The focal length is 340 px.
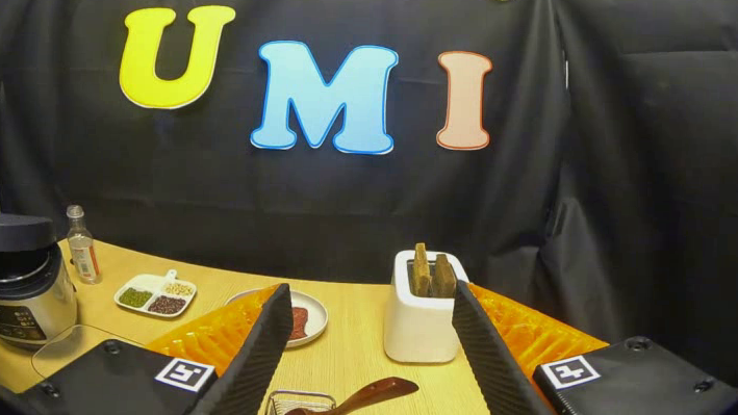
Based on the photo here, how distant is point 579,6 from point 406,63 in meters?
0.665

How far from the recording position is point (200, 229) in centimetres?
79.9

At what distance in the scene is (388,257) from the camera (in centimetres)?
90.6

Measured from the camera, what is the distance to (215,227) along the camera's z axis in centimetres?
80.5

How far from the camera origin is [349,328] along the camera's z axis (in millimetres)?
612

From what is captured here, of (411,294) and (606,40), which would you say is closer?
(411,294)

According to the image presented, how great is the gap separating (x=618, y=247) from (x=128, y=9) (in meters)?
1.518

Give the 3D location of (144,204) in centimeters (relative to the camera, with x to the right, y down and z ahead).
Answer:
(-59.5, 2.0, 74.6)

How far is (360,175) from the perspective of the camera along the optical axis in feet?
2.734

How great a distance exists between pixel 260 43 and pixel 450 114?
540 mm

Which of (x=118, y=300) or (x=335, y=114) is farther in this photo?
(x=335, y=114)

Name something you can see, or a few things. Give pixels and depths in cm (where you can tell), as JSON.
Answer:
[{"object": "white chopstick holder", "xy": [420, 319], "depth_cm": 46.8}, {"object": "wooden spoon", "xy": [339, 413]}]

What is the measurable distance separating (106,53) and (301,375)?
971 mm

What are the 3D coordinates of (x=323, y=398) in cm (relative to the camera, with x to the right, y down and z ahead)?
(-6.6, 32.9, 41.7)

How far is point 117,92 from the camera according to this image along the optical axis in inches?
25.10

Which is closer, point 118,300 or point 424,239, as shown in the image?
point 118,300

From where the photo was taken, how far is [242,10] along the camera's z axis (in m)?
0.671

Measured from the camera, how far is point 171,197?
0.757 m
